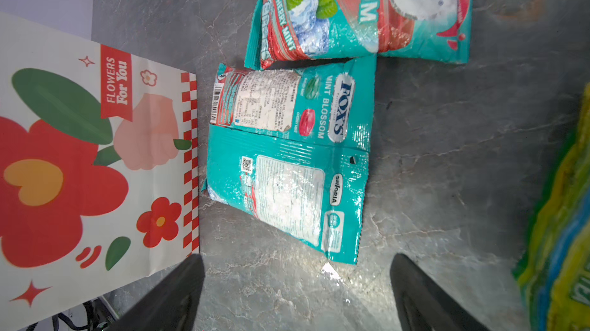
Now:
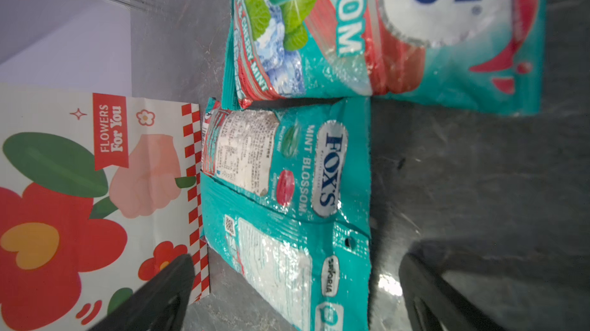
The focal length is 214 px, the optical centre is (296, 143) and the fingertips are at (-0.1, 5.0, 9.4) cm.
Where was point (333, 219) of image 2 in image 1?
[341, 145]
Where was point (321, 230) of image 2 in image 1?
[333, 152]
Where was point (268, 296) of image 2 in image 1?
[280, 218]
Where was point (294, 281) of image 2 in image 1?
[309, 195]
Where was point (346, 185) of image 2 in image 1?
[352, 119]
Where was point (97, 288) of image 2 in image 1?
[97, 233]
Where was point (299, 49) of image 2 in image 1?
[329, 17]
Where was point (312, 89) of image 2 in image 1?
[334, 48]
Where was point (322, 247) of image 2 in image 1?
[332, 166]
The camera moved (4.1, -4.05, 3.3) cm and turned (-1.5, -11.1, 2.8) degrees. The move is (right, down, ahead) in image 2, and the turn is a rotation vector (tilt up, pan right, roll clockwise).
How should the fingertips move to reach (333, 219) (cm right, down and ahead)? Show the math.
In image 1: (341, 145)
Lens distortion: small
Corrected for the turn = (341, 145) rotated by (1.5, 11.1, -2.8) degrees = (387, 136)
Shift in y = 136 − 219 = -83 px
Pixels from centre = 136 − 143 = -7 px
Depth = (focal length × move down − pixels from centre × move ahead) / shift = (214 × (-4.05) − (-7) × 3.3) / (-83) = (-866.7 − (-23.1)) / (-83) = -843.6 / (-83) = 10.2 cm
Right of the camera ≈ 1.7 cm
Down from the camera ≈ 3.4 cm
Offset = (right, down, depth) − fingertips = (1.7, 3.4, 10.2) − (-0.1, 5.0, 9.4) = (1.8, -1.6, 0.8) cm
Between the fingers? maybe
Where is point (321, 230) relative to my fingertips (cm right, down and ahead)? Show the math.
In image 1: (333, 152)
Lens distortion: small
Corrected for the turn = (333, 152) rotated by (1.5, 11.1, -2.8) degrees = (378, 144)
Shift in y = 144 − 230 = -86 px
Pixels from centre = 144 − 143 = 1 px
Depth = (focal length × move down − pixels from centre × move ahead) / shift = (214 × (-4.05) − 1 × 3.3) / (-86) = (-866.7 − 3.3) / (-86) = -870 / (-86) = 10.1 cm
Right of the camera ≈ 1.2 cm
Down from the camera ≈ 3.8 cm
Offset = (right, down, depth) − fingertips = (1.2, 3.8, 10.1) − (-0.1, 5.0, 9.4) = (1.3, -1.2, 0.7) cm
Between the fingers? maybe
